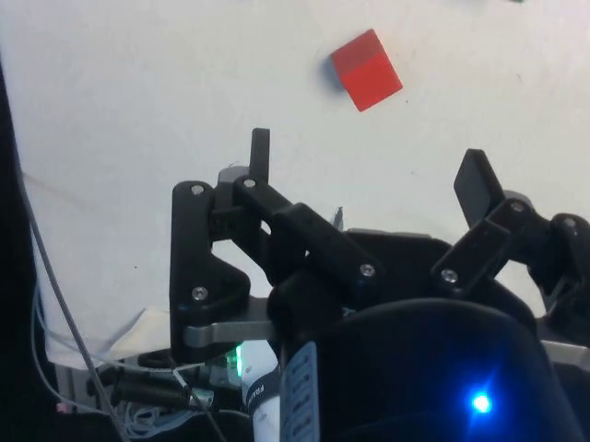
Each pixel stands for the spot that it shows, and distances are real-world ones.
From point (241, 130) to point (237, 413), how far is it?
1.817ft

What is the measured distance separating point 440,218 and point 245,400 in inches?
14.26

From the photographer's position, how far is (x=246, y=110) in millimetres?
614

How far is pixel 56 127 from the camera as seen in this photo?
1.975ft

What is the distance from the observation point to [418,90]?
0.622 metres

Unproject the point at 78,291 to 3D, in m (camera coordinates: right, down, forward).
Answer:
(-0.301, 0.084, 0.779)

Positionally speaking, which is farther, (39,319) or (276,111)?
(39,319)

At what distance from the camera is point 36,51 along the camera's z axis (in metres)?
0.542

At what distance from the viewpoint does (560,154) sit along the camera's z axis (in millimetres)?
711

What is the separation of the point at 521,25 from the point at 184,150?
383 mm

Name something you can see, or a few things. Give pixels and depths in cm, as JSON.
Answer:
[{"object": "red cube", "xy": [367, 69], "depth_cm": 54.2}]

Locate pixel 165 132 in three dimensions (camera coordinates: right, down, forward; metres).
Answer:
(-0.145, -0.109, 0.621)

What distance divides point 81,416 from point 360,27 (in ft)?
2.665

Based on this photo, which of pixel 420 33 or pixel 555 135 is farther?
pixel 555 135

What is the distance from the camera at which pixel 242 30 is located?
1.812 ft

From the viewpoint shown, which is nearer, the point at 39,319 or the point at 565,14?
the point at 565,14

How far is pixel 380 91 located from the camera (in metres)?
0.560

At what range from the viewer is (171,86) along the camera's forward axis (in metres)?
0.584
